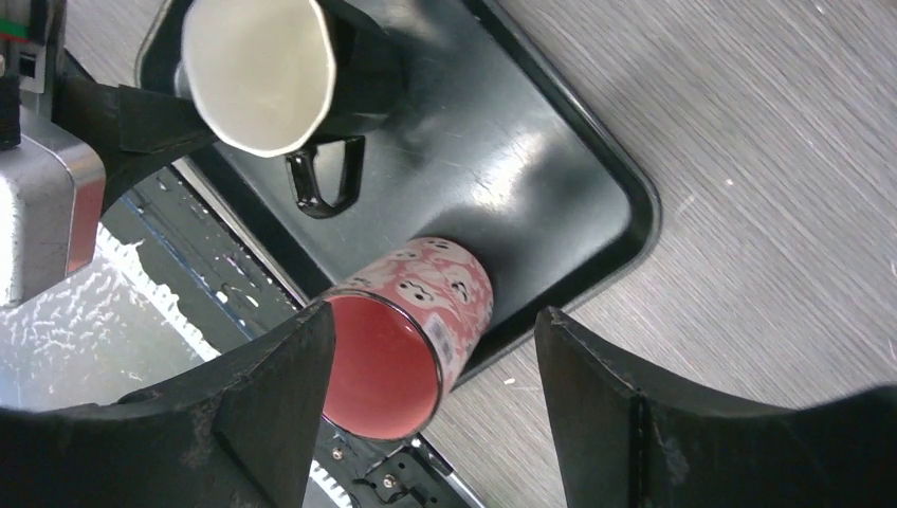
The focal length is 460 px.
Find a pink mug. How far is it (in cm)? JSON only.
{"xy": [413, 306], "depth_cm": 21.9}
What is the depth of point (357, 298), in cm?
22.1
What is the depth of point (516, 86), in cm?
28.3
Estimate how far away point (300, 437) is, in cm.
11.5
